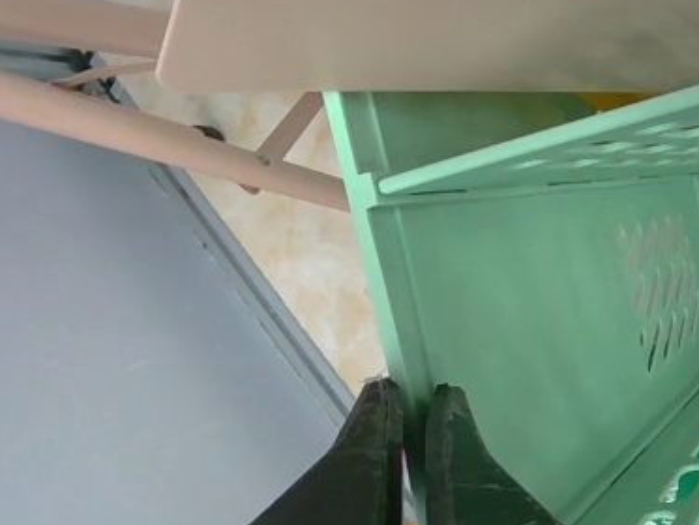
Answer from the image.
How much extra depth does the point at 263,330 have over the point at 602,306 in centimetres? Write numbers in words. Thirty-seven centimetres.
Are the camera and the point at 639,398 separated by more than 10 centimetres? Yes.
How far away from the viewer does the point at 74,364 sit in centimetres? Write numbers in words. Forty-eight centimetres.
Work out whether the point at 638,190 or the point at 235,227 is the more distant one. The point at 235,227.
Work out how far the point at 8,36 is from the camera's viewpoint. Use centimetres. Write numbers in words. Twenty-nine centimetres.
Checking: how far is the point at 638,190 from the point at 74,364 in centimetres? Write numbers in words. Thirty-five centimetres.
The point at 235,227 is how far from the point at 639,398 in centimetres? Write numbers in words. Thirty-five centimetres.
